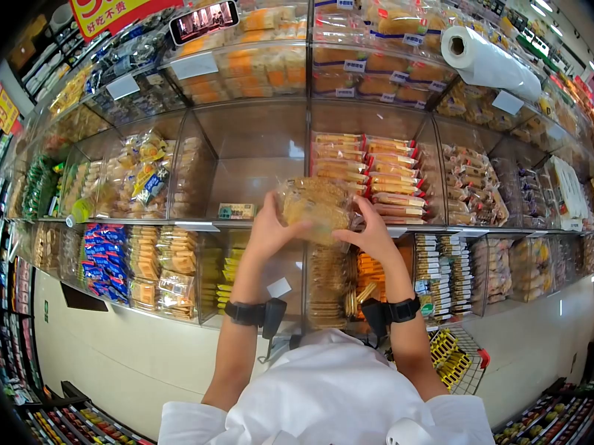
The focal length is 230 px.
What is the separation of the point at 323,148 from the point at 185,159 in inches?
14.58

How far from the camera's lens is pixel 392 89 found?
16.00 inches

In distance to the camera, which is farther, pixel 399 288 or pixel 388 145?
pixel 388 145

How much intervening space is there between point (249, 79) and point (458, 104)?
482 millimetres

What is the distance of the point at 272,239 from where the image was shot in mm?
355

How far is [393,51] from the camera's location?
0.298m

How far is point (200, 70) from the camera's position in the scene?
0.344 meters

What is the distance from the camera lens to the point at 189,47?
33.6 cm

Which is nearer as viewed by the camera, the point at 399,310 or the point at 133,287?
the point at 399,310

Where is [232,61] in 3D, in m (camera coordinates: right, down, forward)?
(-0.132, -0.319, 0.358)

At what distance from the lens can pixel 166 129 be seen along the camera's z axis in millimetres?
574

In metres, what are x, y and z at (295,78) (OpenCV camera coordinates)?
(-0.007, -0.303, 0.412)

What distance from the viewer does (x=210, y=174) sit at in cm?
64.5

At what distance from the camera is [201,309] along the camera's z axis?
0.586 metres

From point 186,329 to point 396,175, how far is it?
155.8cm

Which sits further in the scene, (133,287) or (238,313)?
(133,287)

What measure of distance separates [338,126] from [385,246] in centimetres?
37.6

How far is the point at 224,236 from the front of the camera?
2.545 ft

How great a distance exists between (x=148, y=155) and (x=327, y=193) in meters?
0.524

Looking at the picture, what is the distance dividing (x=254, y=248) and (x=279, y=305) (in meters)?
0.105

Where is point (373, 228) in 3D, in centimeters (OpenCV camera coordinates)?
(12.1, 0.9, 34.8)
